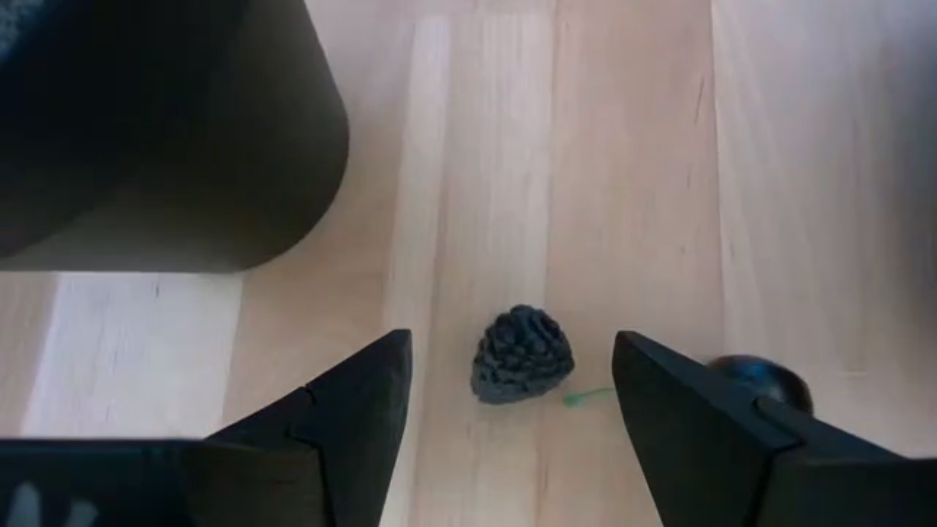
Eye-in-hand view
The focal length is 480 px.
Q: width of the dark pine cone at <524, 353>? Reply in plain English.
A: Looks like 2.6 centimetres.
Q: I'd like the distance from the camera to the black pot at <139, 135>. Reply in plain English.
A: 6.7 centimetres, roughly.
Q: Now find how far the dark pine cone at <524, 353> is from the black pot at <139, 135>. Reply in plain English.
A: About 8.6 centimetres apart.
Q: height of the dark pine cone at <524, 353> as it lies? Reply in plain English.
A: I'd say 1.7 centimetres.
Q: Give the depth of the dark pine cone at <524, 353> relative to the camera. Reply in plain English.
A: I'd estimate 11.4 centimetres.
